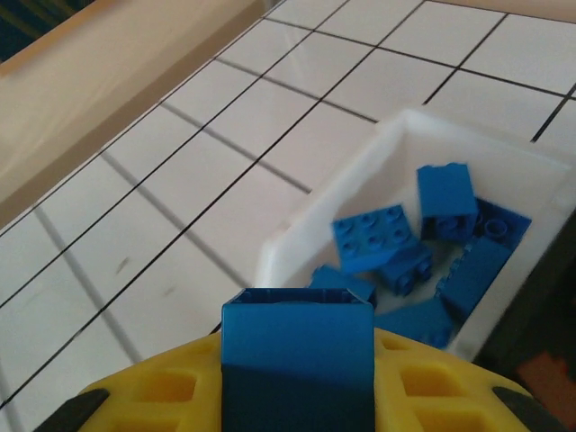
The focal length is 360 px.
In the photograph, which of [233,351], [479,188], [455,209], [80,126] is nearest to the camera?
[233,351]

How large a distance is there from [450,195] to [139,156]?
1.139ft

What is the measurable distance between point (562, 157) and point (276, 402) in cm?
20.9

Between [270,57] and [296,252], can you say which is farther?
[270,57]

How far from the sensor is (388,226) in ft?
0.735

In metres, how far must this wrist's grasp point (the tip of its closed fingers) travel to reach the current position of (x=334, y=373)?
0.030

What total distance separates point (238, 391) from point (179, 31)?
1.856 feet

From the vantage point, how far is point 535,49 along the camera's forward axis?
34.3cm

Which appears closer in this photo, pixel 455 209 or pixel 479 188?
pixel 455 209

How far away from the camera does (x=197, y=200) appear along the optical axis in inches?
14.03

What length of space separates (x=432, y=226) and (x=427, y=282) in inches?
1.65

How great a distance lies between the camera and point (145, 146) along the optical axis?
1.407ft

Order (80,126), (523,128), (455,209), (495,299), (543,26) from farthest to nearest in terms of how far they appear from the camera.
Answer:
(80,126) > (543,26) > (523,128) > (455,209) > (495,299)

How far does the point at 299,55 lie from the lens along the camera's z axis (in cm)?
44.3

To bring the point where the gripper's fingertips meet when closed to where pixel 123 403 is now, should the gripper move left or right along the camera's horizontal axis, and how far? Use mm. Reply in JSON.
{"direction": "left", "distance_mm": 29}

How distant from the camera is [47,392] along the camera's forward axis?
0.286m

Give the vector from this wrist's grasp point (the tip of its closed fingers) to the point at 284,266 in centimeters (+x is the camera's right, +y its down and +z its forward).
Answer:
(-0.4, -0.4, 13.6)

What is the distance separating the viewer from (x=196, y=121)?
42.8 centimetres

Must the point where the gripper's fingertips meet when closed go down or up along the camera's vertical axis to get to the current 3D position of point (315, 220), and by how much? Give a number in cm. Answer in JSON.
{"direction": "up", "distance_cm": 3.4}

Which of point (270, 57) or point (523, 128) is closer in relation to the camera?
point (523, 128)

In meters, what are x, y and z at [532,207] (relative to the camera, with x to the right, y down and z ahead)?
(0.151, -0.008, 0.217)

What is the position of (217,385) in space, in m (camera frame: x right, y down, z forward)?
(-0.013, 0.030, 0.063)

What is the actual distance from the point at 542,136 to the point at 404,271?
181 millimetres

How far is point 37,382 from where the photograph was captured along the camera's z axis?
0.294 metres

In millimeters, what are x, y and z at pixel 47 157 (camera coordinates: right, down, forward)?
(-315, -81, 462)

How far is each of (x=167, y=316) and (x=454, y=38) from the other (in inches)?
15.94

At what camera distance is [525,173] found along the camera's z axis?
203mm
